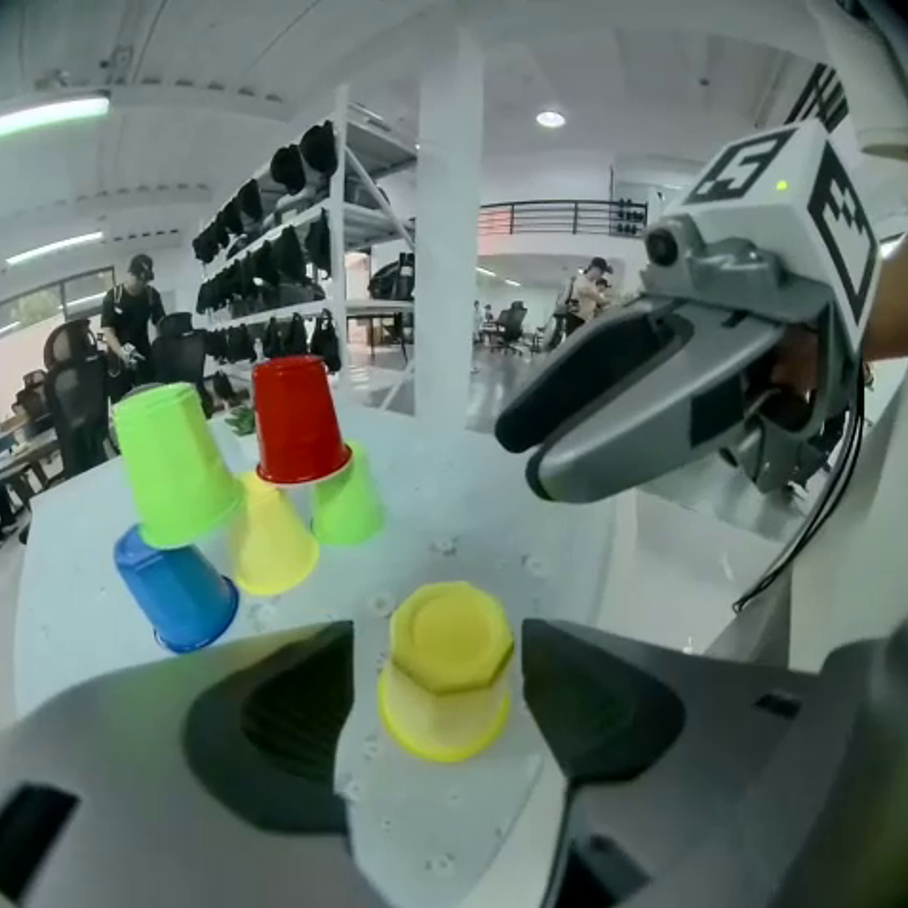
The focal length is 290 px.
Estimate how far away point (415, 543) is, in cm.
24.9
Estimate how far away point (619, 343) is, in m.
0.12
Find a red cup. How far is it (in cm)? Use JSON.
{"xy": [305, 448], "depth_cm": 17.7}
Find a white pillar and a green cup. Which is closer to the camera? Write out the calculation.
White pillar: at (457, 242), depth ~ 110.3 cm
Green cup: at (347, 509), depth ~ 23.2 cm
Comparison: 23.2 < 110.3
Closer to the camera: green cup
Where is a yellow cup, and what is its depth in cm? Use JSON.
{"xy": [444, 695], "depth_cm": 8.1}
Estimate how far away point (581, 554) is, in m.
0.24
